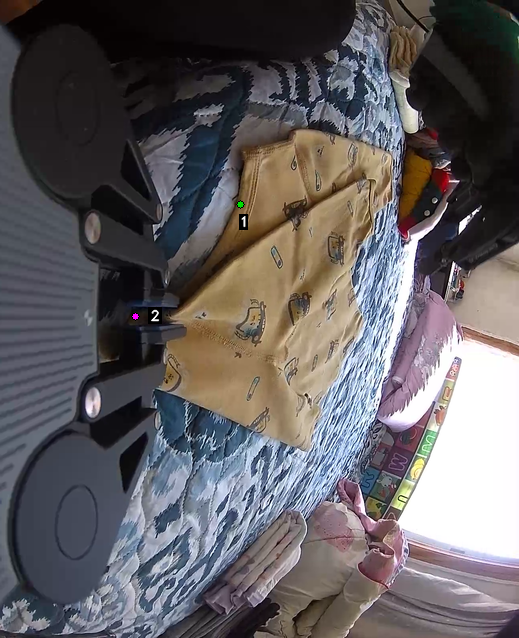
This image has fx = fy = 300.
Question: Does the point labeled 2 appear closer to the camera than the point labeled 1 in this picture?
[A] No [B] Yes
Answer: [B]

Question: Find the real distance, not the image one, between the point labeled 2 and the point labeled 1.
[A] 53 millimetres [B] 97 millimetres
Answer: [B]

